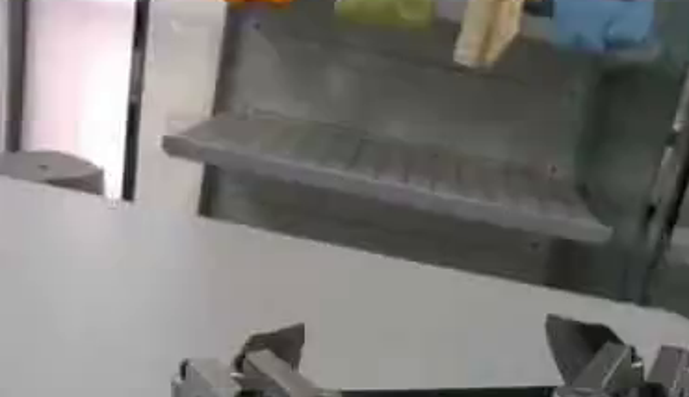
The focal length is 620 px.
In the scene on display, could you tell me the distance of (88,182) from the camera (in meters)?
1.716

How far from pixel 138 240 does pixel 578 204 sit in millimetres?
979

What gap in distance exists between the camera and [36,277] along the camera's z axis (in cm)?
51.6

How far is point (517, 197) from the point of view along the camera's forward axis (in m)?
1.261

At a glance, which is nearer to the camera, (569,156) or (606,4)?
(606,4)

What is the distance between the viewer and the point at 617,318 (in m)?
0.612

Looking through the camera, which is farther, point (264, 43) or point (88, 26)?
point (88, 26)

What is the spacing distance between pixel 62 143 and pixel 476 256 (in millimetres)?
1283

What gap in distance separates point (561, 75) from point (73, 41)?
1.369m

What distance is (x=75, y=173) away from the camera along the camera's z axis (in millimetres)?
1708

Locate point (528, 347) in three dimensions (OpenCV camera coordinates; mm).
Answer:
(161, 130, 520)

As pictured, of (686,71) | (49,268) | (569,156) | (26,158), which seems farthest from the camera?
(26,158)

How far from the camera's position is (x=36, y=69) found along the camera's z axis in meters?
1.909

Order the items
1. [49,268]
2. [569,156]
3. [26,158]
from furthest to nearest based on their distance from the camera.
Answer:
[26,158], [569,156], [49,268]

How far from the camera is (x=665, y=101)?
3.458 ft

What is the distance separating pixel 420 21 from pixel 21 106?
137.2cm

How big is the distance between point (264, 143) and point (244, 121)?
20.1 centimetres

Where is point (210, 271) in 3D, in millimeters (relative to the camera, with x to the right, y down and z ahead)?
(-118, 66, 569)

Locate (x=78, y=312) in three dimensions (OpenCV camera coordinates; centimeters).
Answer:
(-19.2, 8.4, 47.3)

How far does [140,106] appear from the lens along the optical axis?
1152mm

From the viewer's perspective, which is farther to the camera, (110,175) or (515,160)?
(110,175)

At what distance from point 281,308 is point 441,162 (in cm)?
95.6

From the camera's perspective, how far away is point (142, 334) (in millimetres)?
456
